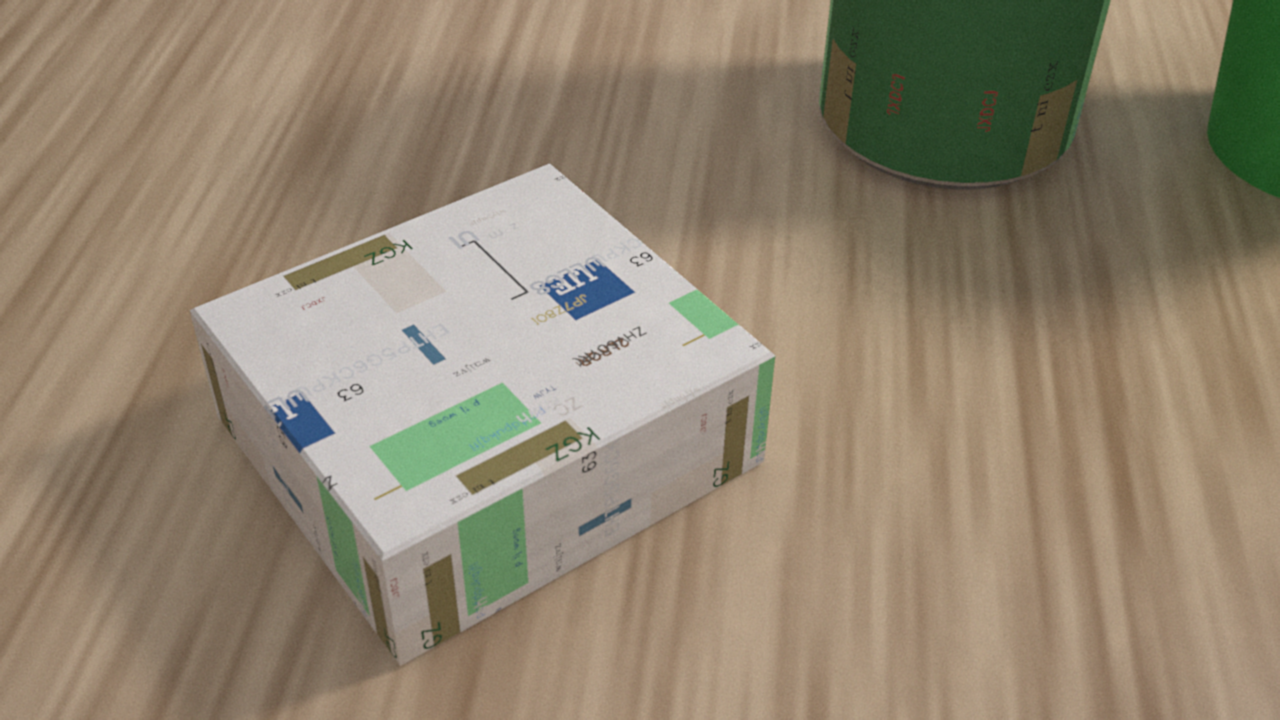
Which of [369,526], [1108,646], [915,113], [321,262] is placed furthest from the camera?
[915,113]

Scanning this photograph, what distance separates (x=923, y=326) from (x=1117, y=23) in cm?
15.3

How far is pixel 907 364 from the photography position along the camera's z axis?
30.8cm

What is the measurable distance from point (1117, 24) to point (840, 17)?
11.5 centimetres

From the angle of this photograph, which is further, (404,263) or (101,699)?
(404,263)

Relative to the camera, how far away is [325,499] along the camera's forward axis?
24.4 centimetres

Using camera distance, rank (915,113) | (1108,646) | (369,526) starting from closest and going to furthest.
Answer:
1. (369,526)
2. (1108,646)
3. (915,113)

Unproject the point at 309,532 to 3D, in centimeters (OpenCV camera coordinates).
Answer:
(-6.1, 3.2, 26.5)

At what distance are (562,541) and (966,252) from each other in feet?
0.44

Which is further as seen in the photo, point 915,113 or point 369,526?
point 915,113

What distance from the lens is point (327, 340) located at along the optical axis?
0.27 m

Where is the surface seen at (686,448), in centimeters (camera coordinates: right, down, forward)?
(0.9, 1.6, 26.5)

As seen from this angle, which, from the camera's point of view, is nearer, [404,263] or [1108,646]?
[1108,646]

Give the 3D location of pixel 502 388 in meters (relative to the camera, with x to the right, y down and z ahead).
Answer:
(-0.025, 0.005, 0.257)

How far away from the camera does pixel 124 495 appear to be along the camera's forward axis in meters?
0.28

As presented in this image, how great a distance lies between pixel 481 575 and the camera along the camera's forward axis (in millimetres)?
248

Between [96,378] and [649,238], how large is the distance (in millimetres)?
127

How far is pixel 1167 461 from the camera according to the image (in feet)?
0.94

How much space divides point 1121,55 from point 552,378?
0.740 ft

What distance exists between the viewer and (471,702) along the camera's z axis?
0.802 feet

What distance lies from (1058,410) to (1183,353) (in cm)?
3.6

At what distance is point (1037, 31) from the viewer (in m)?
0.32

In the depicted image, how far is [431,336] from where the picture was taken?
267 mm
